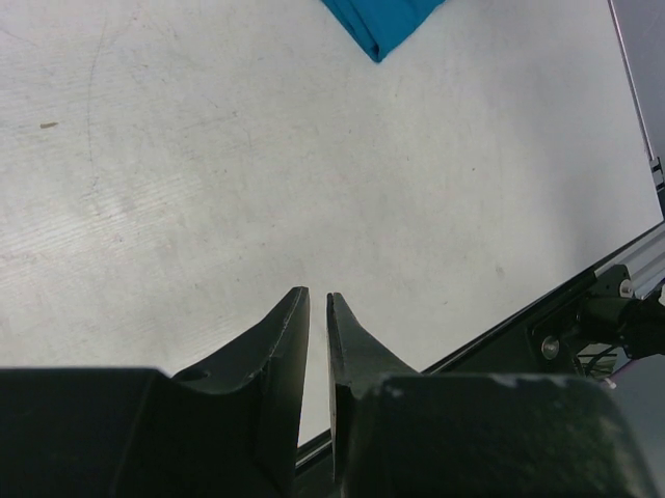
Operator: What is the distance between the camera and the spot at pixel (386, 95), in cm? No need to be exact.
Robot: 43
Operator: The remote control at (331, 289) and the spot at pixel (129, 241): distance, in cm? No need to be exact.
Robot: No remote control visible.
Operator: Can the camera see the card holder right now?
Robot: No.
Operator: For this image, determine the depth of the spot at pixel (141, 116). In cm, please. No need to be exact.
Robot: 34
